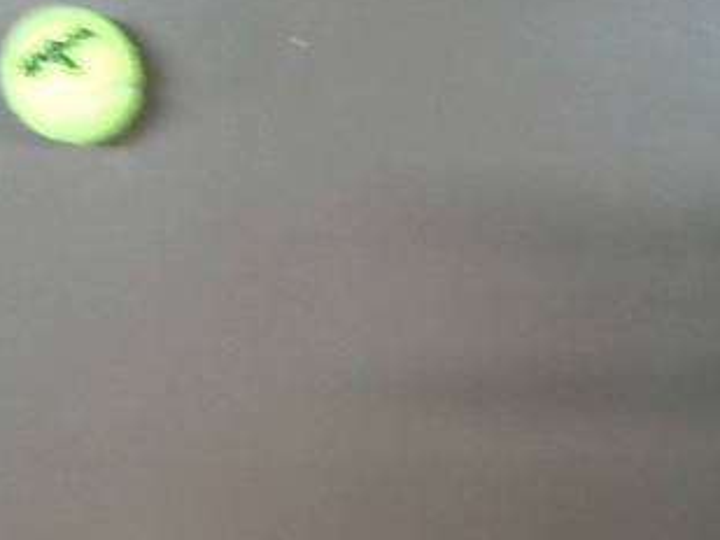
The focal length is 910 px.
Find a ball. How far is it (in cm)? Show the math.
Position in the image: (68, 66)
Endpoints: (71, 8), (71, 143)
Size in pixels = 143 - 8 = 135 px
Real size: about 6.6 cm
Distance from the camera = focal length * real size / size in pixels = 910 * 6.6 / 135 = 44.5 cm
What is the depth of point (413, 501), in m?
0.60
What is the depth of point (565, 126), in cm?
52.5
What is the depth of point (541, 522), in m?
0.60
